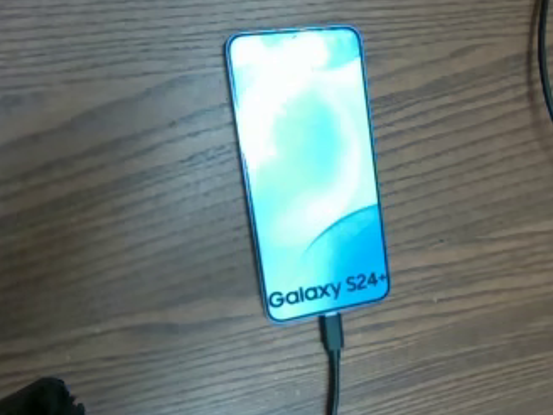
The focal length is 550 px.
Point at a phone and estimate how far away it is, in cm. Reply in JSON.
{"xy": [297, 75], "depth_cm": 29.7}
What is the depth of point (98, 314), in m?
0.28
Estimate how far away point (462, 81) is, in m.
0.34
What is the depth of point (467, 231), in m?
0.35
